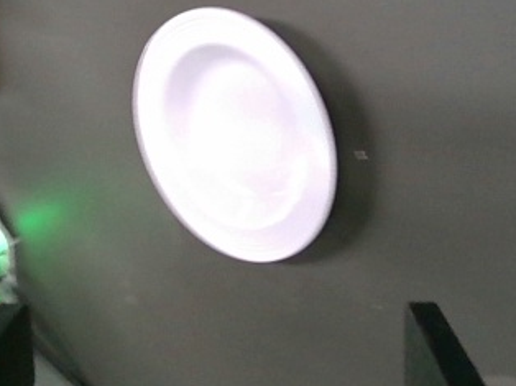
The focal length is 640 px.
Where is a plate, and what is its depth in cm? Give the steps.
Location: (234, 135)
Edge pixels: (176, 17), (295, 255)
Apparent size = sqrt((295 - 176)**2 + (255 - 17)**2) = 266 px
True size ~ 21.7 cm
Depth = focal length * true size / apparent size = 640 * 21.7 / 266 = 52.2 cm
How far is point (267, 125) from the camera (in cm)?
52.2
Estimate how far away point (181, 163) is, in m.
0.588
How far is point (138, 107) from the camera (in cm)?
59.3
